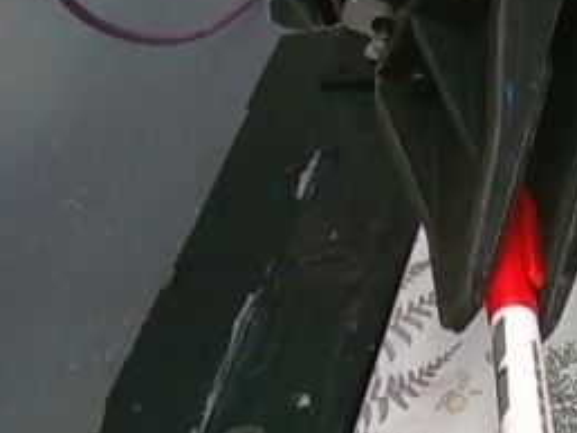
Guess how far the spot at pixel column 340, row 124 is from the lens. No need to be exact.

It's 47 centimetres away.

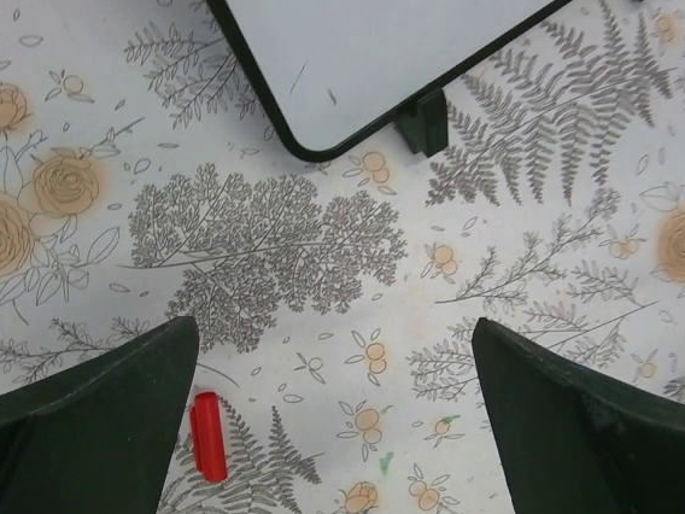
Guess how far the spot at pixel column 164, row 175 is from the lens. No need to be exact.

It's 22 centimetres away.

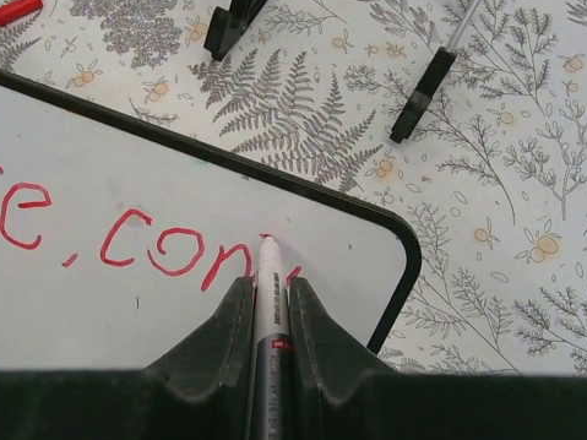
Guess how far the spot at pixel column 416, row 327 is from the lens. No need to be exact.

It's 30 centimetres away.

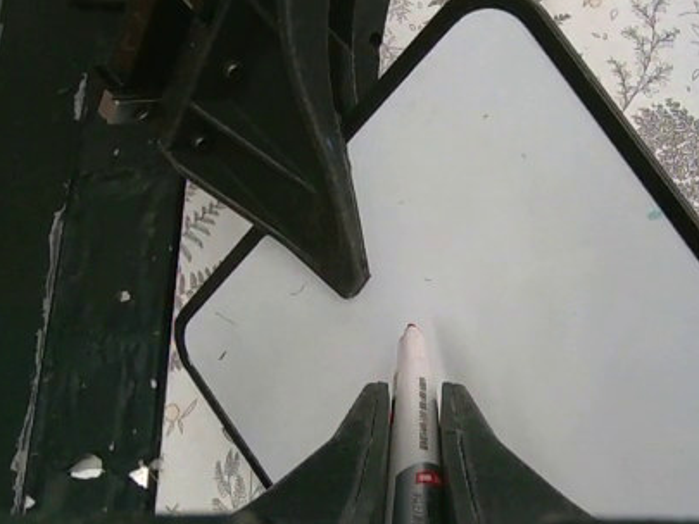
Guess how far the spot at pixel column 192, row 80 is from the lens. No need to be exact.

It's 22 centimetres away.

